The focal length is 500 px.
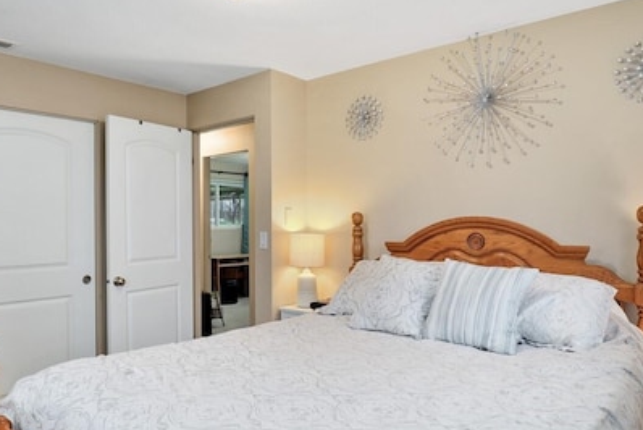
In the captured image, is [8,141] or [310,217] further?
[310,217]

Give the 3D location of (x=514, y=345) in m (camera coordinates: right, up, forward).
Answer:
(0.78, -0.53, 2.09)

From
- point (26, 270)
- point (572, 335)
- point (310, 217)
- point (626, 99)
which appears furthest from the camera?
point (310, 217)

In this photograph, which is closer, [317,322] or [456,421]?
[456,421]

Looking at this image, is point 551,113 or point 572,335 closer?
point 572,335

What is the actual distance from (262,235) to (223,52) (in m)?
1.27

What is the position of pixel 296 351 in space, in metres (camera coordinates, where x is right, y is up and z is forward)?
(-0.11, -0.56, 2.02)

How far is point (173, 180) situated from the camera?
12.5 feet

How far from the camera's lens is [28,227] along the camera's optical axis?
3082 millimetres

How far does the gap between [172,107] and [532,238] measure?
2.83m

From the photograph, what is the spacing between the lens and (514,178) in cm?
290

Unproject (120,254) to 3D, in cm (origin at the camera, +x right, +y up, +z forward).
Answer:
(-142, -28, 341)

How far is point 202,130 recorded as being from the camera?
4.01 metres

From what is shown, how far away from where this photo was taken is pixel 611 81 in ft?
8.56

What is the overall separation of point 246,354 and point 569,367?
3.88 feet

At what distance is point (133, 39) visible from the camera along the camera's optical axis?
9.35ft

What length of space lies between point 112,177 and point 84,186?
0.22 meters

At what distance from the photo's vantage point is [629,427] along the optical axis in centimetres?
151

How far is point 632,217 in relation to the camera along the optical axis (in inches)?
99.7

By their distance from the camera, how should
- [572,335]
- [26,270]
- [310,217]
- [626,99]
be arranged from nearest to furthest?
[572,335] < [626,99] < [26,270] < [310,217]

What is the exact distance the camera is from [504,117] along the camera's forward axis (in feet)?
9.61

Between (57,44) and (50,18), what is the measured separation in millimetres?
402

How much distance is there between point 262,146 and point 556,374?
241 centimetres
